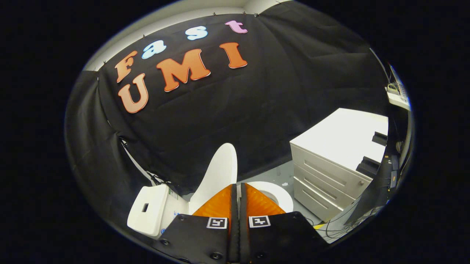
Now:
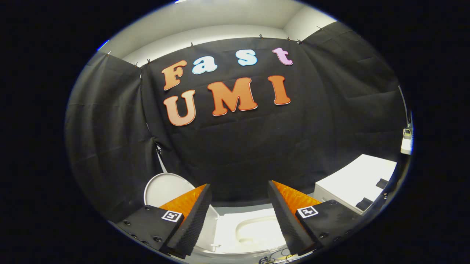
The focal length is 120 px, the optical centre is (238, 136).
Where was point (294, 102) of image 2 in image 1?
[252, 64]
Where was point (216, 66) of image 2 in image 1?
[165, 46]
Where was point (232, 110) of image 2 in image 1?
[184, 81]
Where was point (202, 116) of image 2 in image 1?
[155, 96]
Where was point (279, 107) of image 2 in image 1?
[236, 70]
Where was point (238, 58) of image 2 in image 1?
[188, 35]
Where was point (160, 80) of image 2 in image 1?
[113, 75]
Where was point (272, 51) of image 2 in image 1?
[225, 23]
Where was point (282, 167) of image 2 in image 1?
[253, 134]
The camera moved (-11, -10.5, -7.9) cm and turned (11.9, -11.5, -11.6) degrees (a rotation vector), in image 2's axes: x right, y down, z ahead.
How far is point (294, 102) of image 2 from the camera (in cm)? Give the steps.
Same point in image 1: (252, 64)
Lens distortion: too large to triangulate
Depth ≈ 100.3 cm
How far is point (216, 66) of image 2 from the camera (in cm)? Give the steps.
Same point in image 1: (165, 46)
Lens distortion: too large to triangulate
Depth ≈ 91.9 cm
